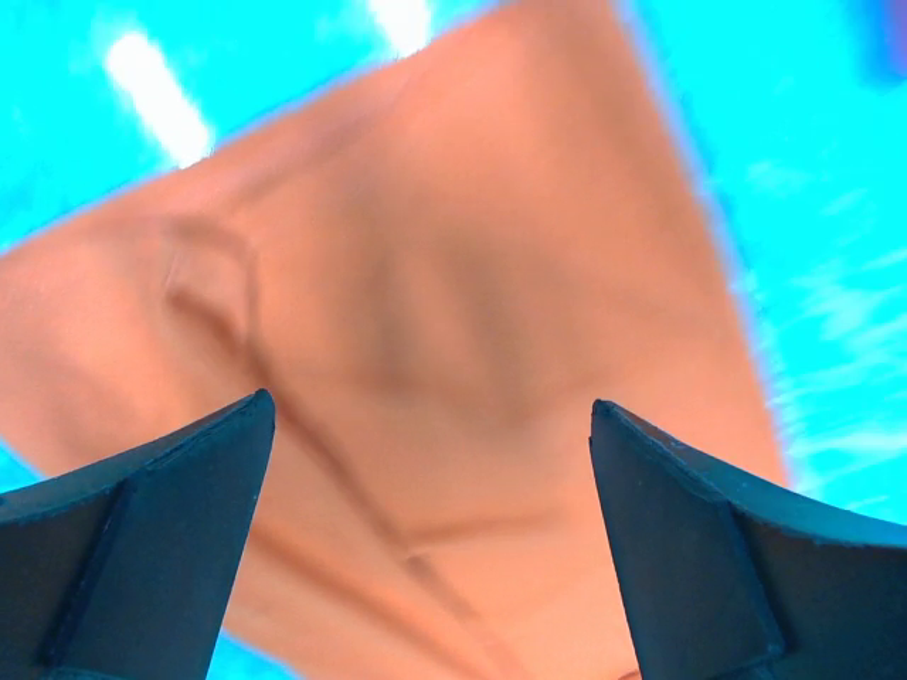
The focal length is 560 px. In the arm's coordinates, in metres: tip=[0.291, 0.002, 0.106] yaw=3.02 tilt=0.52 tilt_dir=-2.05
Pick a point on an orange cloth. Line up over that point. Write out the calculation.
Orange cloth: at (448, 254)
Going straight down, the gripper lands at: (394, 296)
Error right in the image ≈ 0.023 m
Error up in the image ≈ 0.018 m
Image right, in the arm's axes = (cos(yaw), sin(yaw)) = (cos(3.02), sin(3.02)) = (-0.993, 0.121)
Image up, in the arm's axes = (-sin(yaw), cos(yaw)) = (-0.121, -0.993)
Move = error right · image right + error up · image up = 0.023 · (-0.993, 0.121) + 0.018 · (-0.121, -0.993) = (-0.025, -0.015) m
New position = tip + move = (0.291, 0.002) + (-0.025, -0.015) = (0.266, -0.013) m
Distance to move = √((-0.025)² + (-0.015)²) = 0.029 m
Lined up already (within 0.02 m)? 0.029 ≥ 0.02, so no
